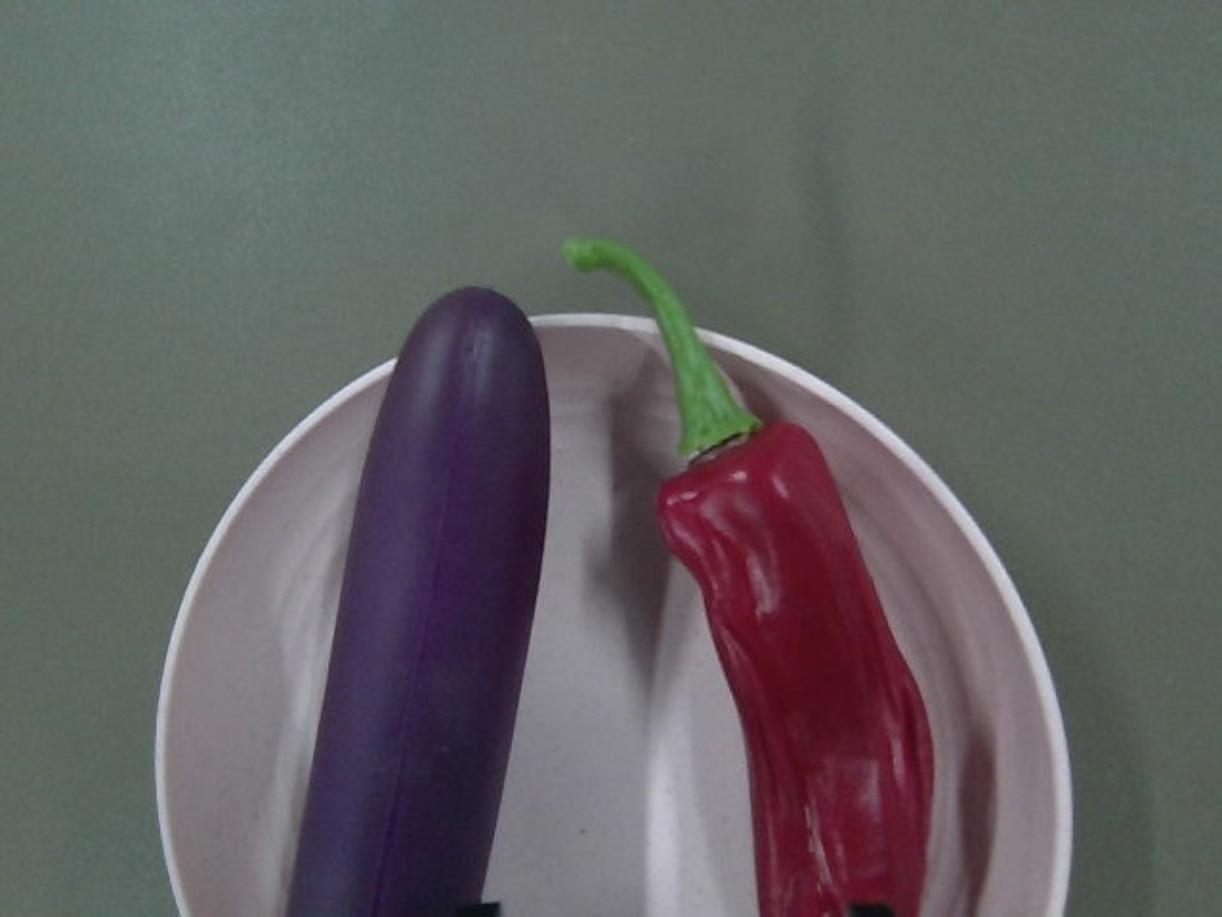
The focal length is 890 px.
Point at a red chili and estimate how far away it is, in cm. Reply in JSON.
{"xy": [753, 516], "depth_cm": 16.7}
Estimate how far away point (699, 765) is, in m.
0.202
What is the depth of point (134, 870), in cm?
24.3
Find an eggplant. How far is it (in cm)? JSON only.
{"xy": [440, 591], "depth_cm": 16.4}
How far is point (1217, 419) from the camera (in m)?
0.187
